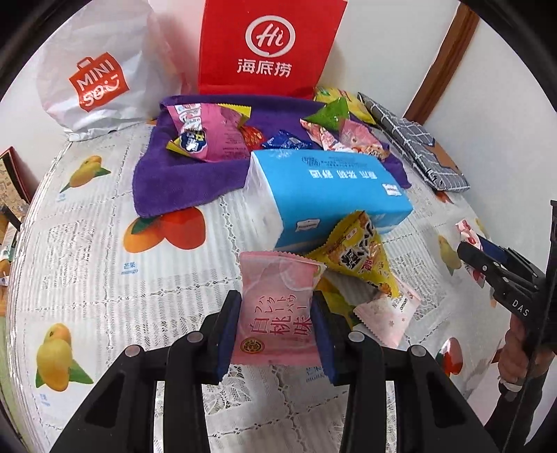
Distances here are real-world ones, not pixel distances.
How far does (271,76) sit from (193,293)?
36.9cm

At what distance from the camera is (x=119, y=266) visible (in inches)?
6.00

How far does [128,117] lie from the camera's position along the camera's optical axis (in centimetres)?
24.9

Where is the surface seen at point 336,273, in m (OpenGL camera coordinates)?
(0.057, -0.028, -0.193)

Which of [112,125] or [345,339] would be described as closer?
[345,339]

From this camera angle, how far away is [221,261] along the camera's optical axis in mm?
178

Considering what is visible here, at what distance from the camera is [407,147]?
0.362m

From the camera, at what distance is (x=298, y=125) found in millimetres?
332

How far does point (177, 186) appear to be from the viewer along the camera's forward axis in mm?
181

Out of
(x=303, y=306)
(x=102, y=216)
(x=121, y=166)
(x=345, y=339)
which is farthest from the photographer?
(x=121, y=166)

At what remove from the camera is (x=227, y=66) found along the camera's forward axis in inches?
10.39

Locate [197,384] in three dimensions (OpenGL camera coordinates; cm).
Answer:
(-2.5, -4.5, -5.4)

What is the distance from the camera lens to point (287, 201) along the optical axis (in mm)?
150

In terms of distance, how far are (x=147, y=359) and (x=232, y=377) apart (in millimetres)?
79

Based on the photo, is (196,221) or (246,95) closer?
(196,221)

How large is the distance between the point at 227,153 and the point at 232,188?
0.130 feet

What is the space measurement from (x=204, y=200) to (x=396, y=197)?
193 millimetres

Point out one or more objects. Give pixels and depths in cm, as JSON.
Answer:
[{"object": "fruit-print tablecloth", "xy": [104, 264], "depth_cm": 14.9}, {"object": "blue tissue pack", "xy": [331, 194], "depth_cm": 16.2}, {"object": "pink peach snack pkt", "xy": [274, 313], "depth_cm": 10.4}]
